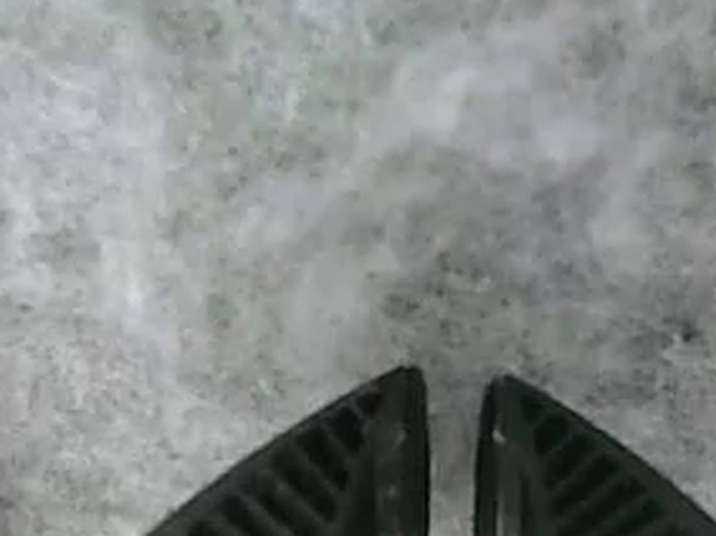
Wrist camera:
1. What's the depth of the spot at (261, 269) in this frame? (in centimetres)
About 12.7 cm.
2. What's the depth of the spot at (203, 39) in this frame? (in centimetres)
About 12.1 cm.
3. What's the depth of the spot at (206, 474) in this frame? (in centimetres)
About 13.6 cm.
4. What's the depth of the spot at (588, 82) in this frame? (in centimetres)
About 11.6 cm.
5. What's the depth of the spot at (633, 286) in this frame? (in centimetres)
About 12.2 cm.
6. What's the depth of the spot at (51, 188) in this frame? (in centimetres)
About 12.8 cm.
